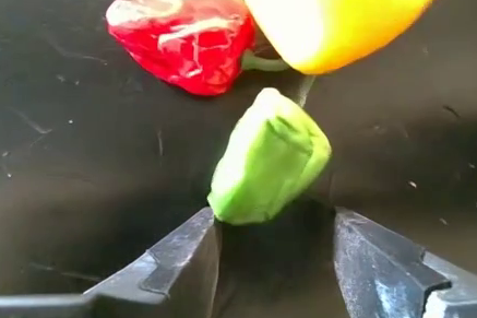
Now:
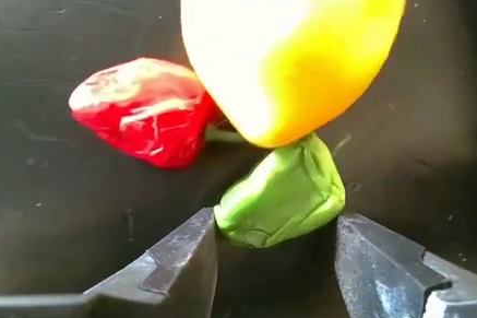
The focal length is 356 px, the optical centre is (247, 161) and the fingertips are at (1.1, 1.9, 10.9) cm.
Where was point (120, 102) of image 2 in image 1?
[160, 18]
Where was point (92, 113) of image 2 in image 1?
[129, 29]
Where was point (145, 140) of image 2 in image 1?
[184, 58]
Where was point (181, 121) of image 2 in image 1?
[222, 42]
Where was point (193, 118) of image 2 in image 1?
[234, 40]
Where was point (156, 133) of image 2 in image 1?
[196, 51]
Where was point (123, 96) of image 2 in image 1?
[163, 13]
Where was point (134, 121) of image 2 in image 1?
[174, 39]
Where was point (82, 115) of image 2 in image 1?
[119, 30]
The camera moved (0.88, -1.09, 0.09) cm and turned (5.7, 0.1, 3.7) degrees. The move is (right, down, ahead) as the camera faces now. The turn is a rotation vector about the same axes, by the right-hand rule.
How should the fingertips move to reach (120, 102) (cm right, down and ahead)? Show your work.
In image 1: (160, 18)
Lens distortion: small
Without the rotation = (160, 18) rotated by (-5.7, -0.1, -3.7) degrees = (155, 63)
Parallax in y = 63 - 102 = -39 px
Pixels from centre = 63 - 161 = -98 px
Depth = (focal length × move down - pixels from centre × move ahead) / parallax = (356 × (-1.09) - (-98) × 0.09) / (-39) = (-388.04 - (-8.82)) / (-39) = -379.22 / (-39) = 9.7 cm
Right of the camera = (x - centre x) × depth / focal length = (120 - 247) × 9.7 / 356 = -3.5 cm
Down from the camera = (y - centre y) × depth / focal length = (102 - 161) × 9.7 / 356 = -1.6 cm
From the fingertips = (right, down, depth) - fingertips = (-3.5, -1.6, 9.7) - (1.1, 1.9, 10.9) = (-4.6, -3.5, -1.2) cm
Between the fingers? no
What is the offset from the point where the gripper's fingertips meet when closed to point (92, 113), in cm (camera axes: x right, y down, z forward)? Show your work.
In image 1: (129, 29)
Lens distortion: small
Without the rotation = (129, 29) rotated by (-5.7, -0.1, -3.7) degrees = (125, 75)
Parallax in y = 75 - 113 = -38 px
Pixels from centre = 75 - 161 = -86 px
Depth = (focal length × move down - pixels from centre × move ahead) / parallax = (356 × (-1.09) - (-86) × 0.09) / (-38) = (-388.04 - (-7.74)) / (-38) = -380.3 / (-38) = 10.0 cm
Right of the camera = (x - centre x) × depth / focal length = (92 - 247) × 10.0 / 356 = -4.4 cm
Down from the camera = (y - centre y) × depth / focal length = (113 - 161) × 10.0 / 356 = -1.3 cm
From the fingertips = (right, down, depth) - fingertips = (-4.4, -1.3, 10.0) - (1.1, 1.9, 10.9) = (-5.5, -3.2, -0.9) cm
Between the fingers? no
